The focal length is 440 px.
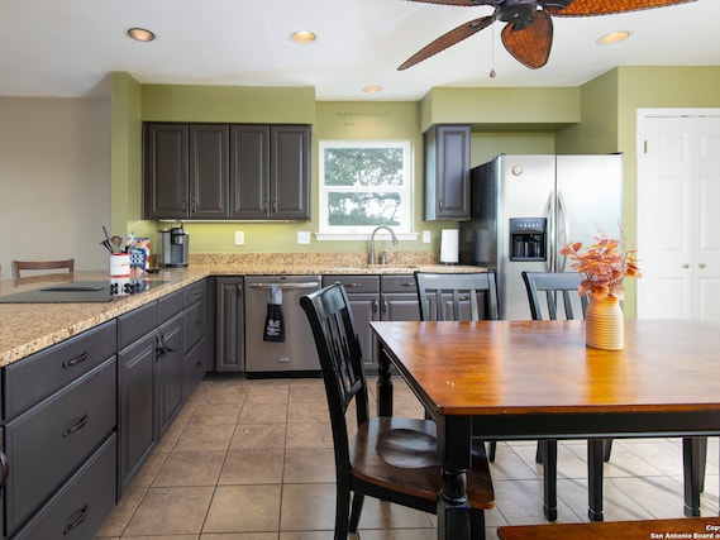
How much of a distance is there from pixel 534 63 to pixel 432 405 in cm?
177

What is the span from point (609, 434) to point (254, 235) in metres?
3.51

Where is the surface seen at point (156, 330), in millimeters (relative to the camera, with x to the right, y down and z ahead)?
(-1010, 301, 2151)

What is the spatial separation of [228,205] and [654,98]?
350 cm

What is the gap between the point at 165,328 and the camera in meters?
2.30

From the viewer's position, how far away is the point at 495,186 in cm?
341

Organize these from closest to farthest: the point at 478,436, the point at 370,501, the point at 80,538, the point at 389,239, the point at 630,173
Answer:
the point at 478,436 → the point at 80,538 → the point at 370,501 → the point at 630,173 → the point at 389,239

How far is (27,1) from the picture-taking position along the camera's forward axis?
2.40 metres

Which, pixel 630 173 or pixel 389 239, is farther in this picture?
pixel 389 239

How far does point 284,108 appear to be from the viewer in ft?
12.2

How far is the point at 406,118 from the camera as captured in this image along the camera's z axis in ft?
13.7

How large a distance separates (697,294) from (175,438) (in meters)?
3.84

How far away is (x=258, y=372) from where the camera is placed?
351 cm

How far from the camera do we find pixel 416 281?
2.11 m

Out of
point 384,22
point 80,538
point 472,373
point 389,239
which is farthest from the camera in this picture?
point 389,239

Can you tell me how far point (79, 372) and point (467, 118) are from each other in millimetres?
3469

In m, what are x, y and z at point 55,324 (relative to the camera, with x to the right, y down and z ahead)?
(-0.91, 0.16, 1.29)

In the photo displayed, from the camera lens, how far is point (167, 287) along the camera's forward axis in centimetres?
230

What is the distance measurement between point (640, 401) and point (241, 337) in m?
2.96

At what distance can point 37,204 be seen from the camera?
396 cm

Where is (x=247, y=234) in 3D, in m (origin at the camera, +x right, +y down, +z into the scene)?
(-1.04, -0.33, 4.03)

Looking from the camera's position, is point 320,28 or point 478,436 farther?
point 320,28

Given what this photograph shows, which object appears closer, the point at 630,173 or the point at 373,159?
the point at 630,173
